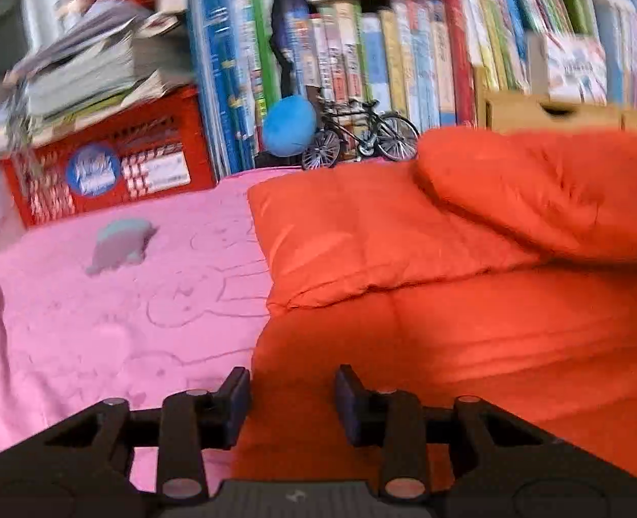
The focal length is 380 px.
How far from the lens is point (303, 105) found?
431mm

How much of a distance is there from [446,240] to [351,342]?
0.075m

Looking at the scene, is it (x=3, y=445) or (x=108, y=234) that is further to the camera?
(x=108, y=234)

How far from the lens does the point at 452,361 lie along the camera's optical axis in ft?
0.490

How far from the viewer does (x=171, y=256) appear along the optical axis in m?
0.316

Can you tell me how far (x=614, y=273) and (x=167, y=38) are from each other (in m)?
0.530

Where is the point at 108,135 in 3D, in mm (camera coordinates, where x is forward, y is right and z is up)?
(442, -282, 173)

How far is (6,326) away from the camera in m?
0.251

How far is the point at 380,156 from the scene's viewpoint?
1.561 ft

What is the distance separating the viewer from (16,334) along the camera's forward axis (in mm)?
238

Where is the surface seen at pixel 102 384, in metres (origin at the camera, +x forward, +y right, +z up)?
(0.185, -0.125, -0.071)

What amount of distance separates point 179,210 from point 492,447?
0.418m

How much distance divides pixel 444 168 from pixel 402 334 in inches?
4.07

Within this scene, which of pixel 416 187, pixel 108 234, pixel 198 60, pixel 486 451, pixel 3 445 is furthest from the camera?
pixel 198 60

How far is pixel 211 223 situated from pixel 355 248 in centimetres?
21.9

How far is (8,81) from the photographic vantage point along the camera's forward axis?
1.472 feet

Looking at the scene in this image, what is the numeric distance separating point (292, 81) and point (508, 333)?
40.5 cm

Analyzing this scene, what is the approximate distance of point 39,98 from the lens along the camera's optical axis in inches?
14.91

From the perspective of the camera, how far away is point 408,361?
15.2cm

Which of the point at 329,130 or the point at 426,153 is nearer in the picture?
the point at 426,153

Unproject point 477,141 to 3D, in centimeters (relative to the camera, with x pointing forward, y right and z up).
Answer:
(22.0, 10.2, 7.6)

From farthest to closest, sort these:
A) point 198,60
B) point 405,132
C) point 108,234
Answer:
point 405,132 → point 198,60 → point 108,234
